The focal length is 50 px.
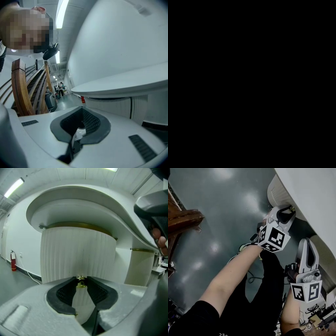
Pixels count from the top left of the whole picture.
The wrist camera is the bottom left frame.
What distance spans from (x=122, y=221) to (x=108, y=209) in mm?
54

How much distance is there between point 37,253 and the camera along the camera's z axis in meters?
0.672

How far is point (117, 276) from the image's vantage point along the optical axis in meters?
0.696

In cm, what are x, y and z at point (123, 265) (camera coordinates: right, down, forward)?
(63.5, 22.7, 69.8)

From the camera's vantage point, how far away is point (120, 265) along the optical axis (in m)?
0.698

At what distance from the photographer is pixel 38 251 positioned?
671 millimetres

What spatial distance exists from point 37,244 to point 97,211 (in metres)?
0.981

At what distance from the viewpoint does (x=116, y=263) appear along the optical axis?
0.699 metres

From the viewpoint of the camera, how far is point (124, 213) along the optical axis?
0.266 feet

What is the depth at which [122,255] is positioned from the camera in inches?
27.57

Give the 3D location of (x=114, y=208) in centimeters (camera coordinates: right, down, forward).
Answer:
(6.1, -8.7, 7.6)

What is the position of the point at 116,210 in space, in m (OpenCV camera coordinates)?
(0.067, -0.087, 0.078)

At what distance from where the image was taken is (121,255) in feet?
2.296

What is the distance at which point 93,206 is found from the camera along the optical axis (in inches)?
2.91
